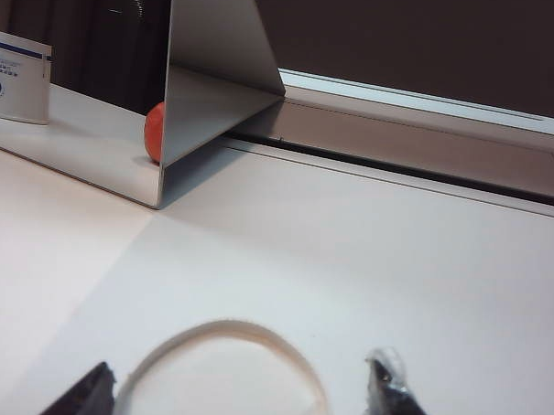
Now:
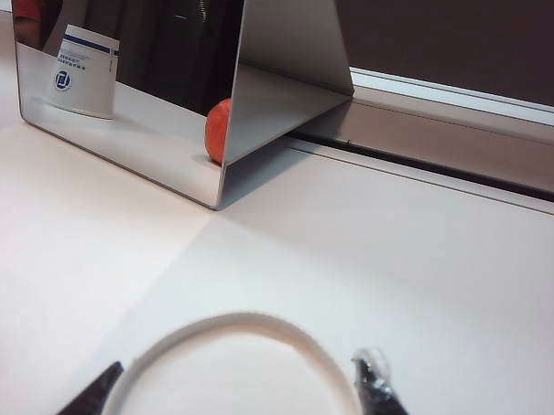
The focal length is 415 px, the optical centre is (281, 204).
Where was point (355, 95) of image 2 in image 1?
[287, 95]
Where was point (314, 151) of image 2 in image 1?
[249, 149]
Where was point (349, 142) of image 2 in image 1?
[281, 139]
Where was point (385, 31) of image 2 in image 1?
[312, 35]
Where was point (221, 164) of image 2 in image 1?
[159, 165]
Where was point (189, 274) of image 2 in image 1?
[134, 270]
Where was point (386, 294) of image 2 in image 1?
[317, 276]
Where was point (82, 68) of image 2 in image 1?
[14, 74]
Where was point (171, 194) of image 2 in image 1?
[112, 196]
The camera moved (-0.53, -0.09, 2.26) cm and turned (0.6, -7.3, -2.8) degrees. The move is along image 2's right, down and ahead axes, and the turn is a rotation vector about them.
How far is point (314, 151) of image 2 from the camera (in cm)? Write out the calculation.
Same point in image 1: (249, 149)
Lens distortion: small
With the camera's turn undone = (249, 149) rotated by (-0.6, 7.3, 2.8) degrees = (305, 153)
Shift in x = 305 - 314 = -9 px, too small to triangulate
Depth ~ 33.7 cm
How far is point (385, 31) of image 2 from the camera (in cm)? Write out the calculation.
Same point in image 1: (312, 35)
Lens distortion: small
With the camera's turn undone = (312, 35) rotated by (-0.6, 7.3, 2.8) degrees = (374, 40)
Shift in x = 374 - 385 = -11 px
Pixels from centre = 374 - 281 = 93 px
Depth = (focal length * move right - pixels from centre * move ahead) / shift = (415 * (-0.53) - 93 * 2.26) / (-11) = (-219.95 - 210.18) / (-11) = -430.13 / (-11) = 39.1 cm
